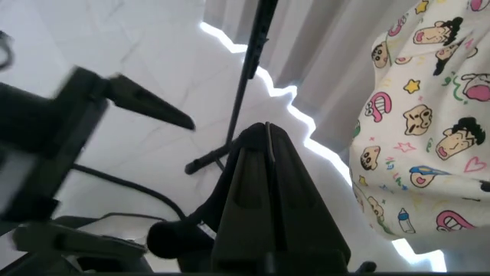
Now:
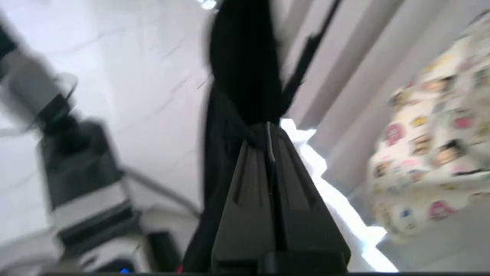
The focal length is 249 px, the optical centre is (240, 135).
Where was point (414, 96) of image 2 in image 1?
[405, 51]
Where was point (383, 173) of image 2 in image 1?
[371, 164]
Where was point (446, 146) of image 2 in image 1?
[457, 128]
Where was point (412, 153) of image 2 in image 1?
[407, 132]
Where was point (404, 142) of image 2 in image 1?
[395, 116]
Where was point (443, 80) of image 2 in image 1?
[446, 26]
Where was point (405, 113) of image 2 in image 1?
[394, 76]
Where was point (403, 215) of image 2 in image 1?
[399, 217]
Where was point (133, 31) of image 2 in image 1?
out of view
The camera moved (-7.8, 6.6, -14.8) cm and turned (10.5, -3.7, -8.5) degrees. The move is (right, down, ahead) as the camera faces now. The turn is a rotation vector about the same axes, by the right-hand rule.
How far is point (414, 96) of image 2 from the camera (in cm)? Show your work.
In image 1: (405, 51)
Lens distortion: small
With the camera's turn undone = (405, 51) rotated by (-10.5, 3.7, 8.5) degrees = (430, 123)
Shift in y = 123 - 96 = 27 px
Pixels from centre = 123 - 135 = -12 px
Depth = (focal length · move down - pixels from centre · move ahead) / shift = (249 · 6.6 - (-12) · (-14.8)) / 27 = (1643.4 - 177.6) / 27 = 1465.8 / 27 = 54.3 cm
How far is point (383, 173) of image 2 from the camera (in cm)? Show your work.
In image 1: (371, 164)
Lens distortion: small
With the camera's turn undone = (371, 164) rotated by (-10.5, 3.7, 8.5) degrees = (389, 236)
Shift in y = 236 - 173 = 63 px
Pixels from centre = 236 - 135 = 101 px
Depth = (focal length · move down - pixels from centre · move ahead) / shift = (249 · 6.6 - 101 · (-14.8)) / 63 = (1643.4 - (-1494.8)) / 63 = 3138.2 / 63 = 49.8 cm
